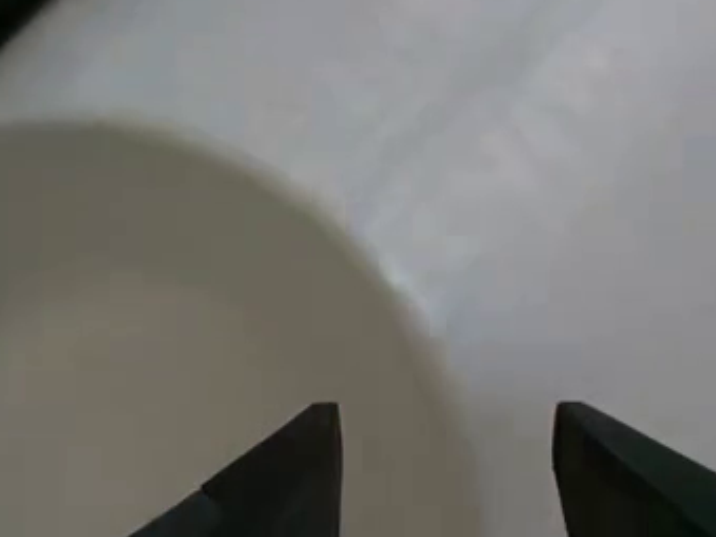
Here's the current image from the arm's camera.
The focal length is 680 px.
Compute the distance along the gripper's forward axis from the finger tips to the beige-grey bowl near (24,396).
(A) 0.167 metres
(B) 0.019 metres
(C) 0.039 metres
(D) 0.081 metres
D
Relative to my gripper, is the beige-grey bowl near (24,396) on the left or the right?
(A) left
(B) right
A
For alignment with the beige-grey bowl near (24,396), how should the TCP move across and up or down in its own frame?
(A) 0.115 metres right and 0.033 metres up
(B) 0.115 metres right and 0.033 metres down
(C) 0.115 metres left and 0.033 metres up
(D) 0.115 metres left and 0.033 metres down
D
